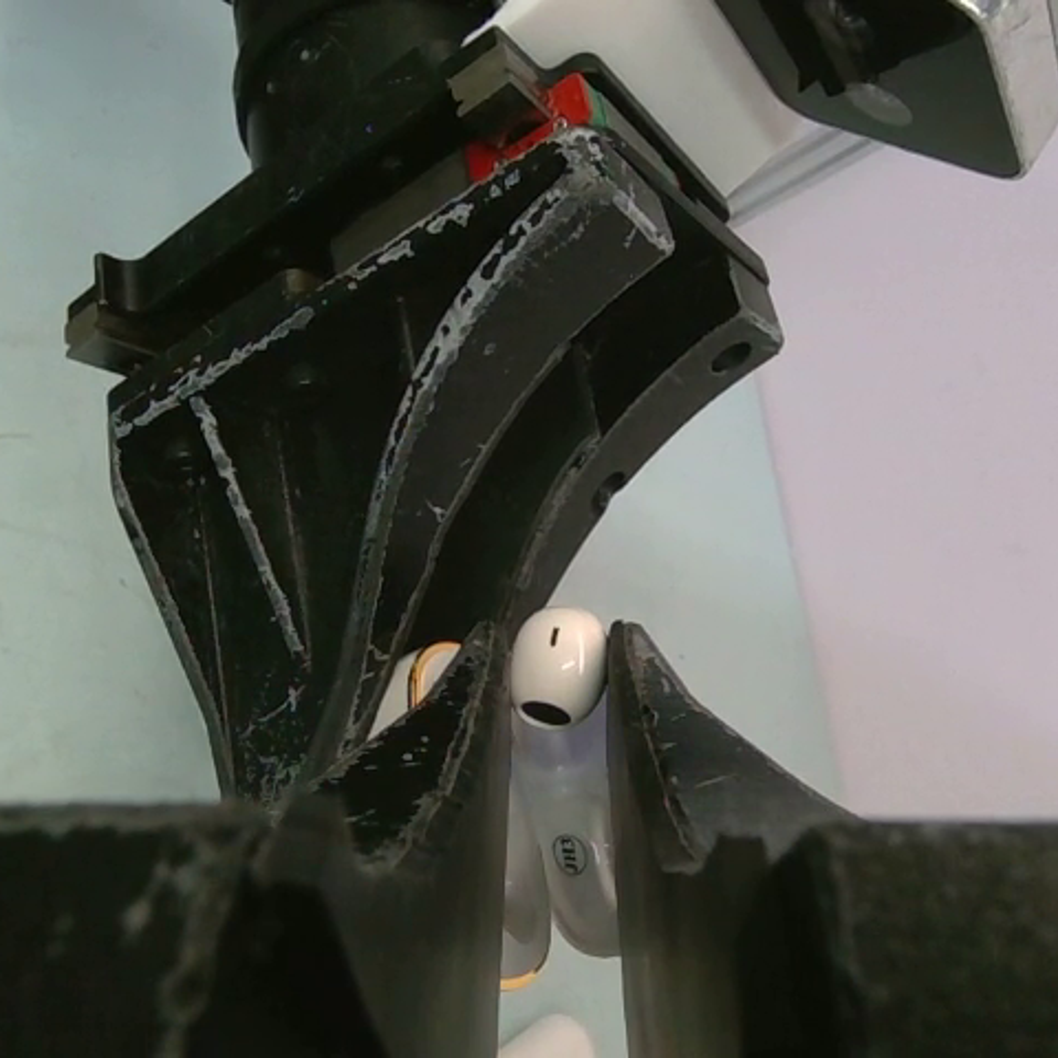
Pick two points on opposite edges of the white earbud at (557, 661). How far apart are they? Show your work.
True size ≈ 1.7 cm
Edge pixels: (557, 609), (557, 728)
Apparent size = 728 − 609 = 119 px
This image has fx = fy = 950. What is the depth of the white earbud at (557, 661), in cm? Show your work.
Distance = focal length × true size ÷ apparent size = 950 × 1.7 ÷ 119 = 13.6 cm
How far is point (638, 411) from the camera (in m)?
0.16
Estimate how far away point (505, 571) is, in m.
0.17
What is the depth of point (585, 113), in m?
0.12
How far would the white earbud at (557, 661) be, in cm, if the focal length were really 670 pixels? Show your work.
Distance = focal length × true size ÷ apparent size = 670 × 1.7 ÷ 119 = 9.6 cm
